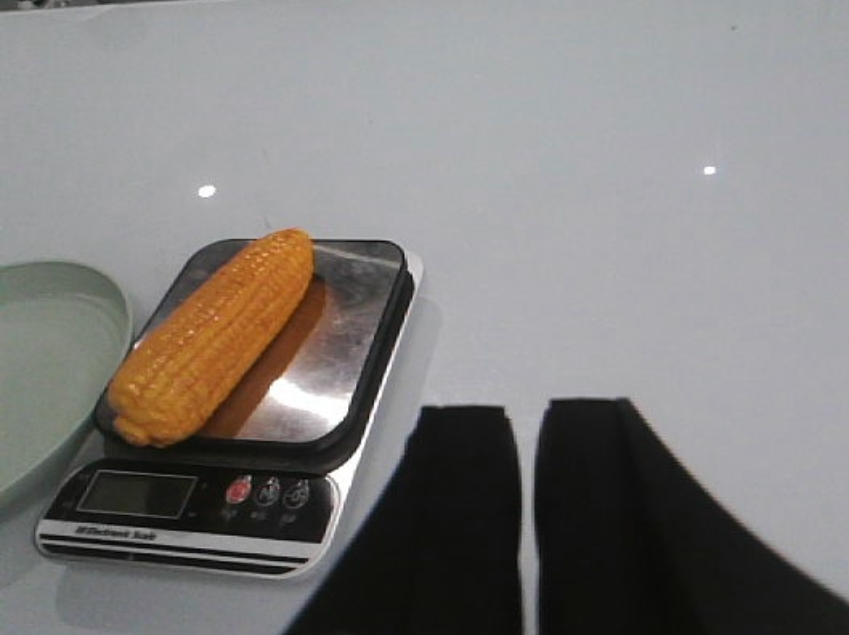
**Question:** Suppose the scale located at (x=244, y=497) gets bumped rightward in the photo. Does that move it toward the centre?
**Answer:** Yes.

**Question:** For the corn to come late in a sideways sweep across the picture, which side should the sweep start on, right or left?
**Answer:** Right.

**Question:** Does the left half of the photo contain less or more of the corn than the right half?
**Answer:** More.

